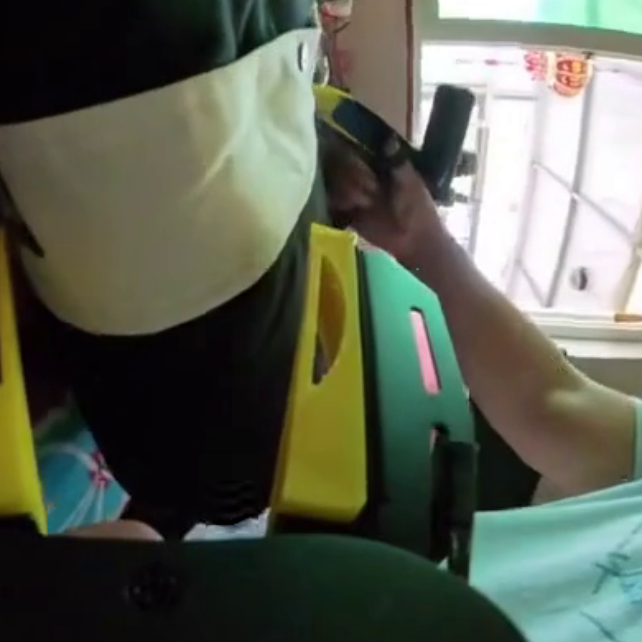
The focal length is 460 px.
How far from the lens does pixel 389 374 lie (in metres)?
0.09

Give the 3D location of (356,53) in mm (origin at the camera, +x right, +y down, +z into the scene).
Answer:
(176, -909, 1480)

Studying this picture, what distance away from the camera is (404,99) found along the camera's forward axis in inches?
62.46

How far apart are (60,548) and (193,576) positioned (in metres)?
0.02

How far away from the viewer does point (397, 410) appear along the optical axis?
0.290 feet

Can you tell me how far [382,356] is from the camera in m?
0.10

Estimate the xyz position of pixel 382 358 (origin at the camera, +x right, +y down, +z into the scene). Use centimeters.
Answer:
(1.2, 0.7, 9.5)

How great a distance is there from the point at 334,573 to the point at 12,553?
41 mm

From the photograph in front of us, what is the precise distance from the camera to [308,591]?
0.06 m

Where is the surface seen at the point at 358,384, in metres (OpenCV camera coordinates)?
(0.007, 0.012, 0.090)

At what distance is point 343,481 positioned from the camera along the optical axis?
0.08 meters

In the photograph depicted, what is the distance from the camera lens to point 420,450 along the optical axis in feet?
0.28

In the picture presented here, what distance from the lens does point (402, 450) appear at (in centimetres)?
8.3

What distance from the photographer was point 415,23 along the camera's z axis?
146.2 centimetres
